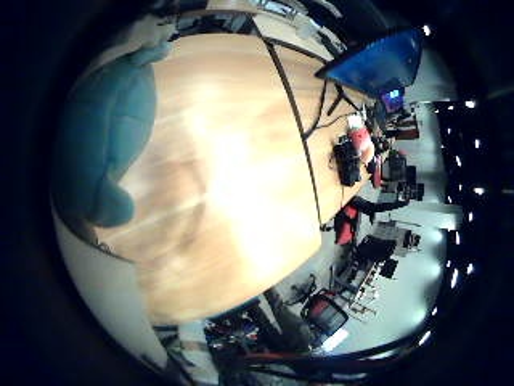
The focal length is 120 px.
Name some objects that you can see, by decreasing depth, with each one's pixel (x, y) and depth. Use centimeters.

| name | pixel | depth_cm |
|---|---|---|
| red backpack | [346, 221] | 84.8 |
| black electronic device | [346, 156] | 42.0 |

